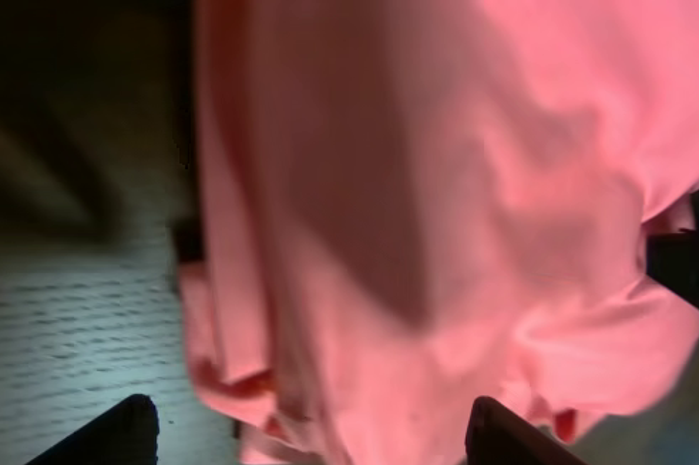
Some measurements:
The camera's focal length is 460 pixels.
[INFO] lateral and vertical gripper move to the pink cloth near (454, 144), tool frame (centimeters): right by 3.3; up by 5.0
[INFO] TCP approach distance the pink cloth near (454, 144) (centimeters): 3.0
